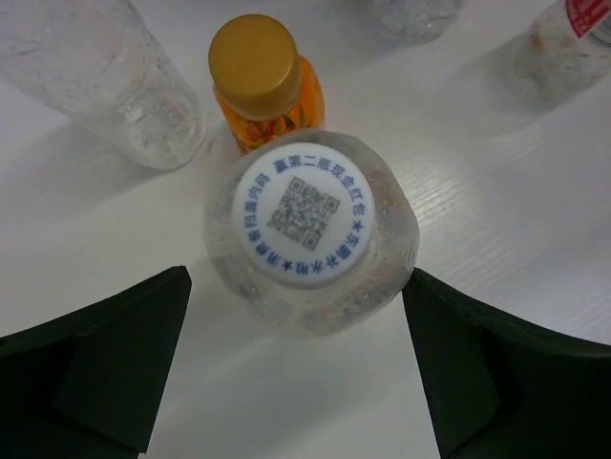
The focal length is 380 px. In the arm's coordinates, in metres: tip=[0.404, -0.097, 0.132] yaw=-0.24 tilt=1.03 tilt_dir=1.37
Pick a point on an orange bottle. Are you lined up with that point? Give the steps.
Orange bottle: at (263, 86)
Where the gripper would land if lowered straight down: (310, 282)
Error right in the picture: about -0.012 m
Error up in the picture: about 0.080 m
Picture right, in the arm's axes = (cos(yaw), sin(yaw)) = (cos(-0.24), sin(-0.24)) = (0.971, -0.238)
Picture up, in the arm's axes = (-sin(yaw), cos(yaw)) = (0.238, 0.971)
Move = error right * picture right + error up * picture up = -0.012 * (0.971, -0.238) + 0.080 * (0.238, 0.971) = (0.007, 0.081) m
Goal = tip + move = (0.404, -0.097) + (0.007, 0.081) = (0.411, -0.016) m
Length of the move = sqrt(0.007^2 + 0.081^2) = 0.081 m
Lined up (within 0.02 m)? 0.081 >= 0.02, so no
